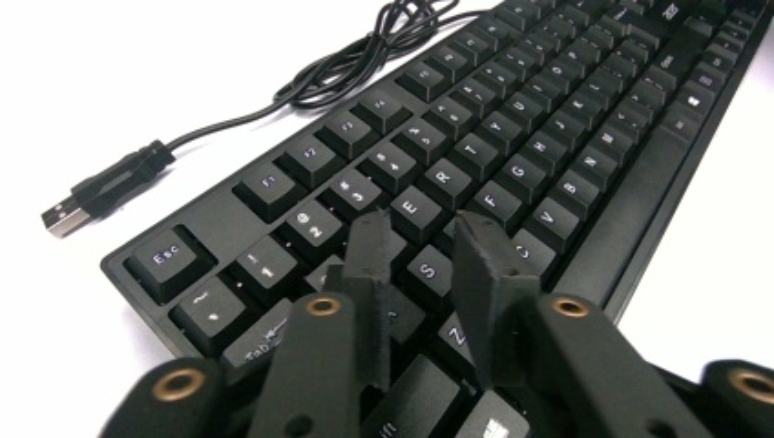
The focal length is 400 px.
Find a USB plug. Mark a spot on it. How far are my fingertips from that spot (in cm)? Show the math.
Where the fingertips would meet: at (420, 245), depth ≈ 11.4 cm
USB plug: at (112, 187), depth ≈ 13.8 cm
Ahead = object depth - fingertip depth = 13.8 - 11.4 = 2.4 cm
Right of the fingertips ≈ -10.6 cm
Down from the fingertips ≈ -1.9 cm
Distance = √(ahead² + right² + down²) = √(2.4² + (-10.6)² + (-1.9)²) = 11.0 cm
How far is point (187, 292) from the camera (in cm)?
11.0
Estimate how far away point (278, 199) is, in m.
0.128
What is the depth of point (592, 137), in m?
0.167
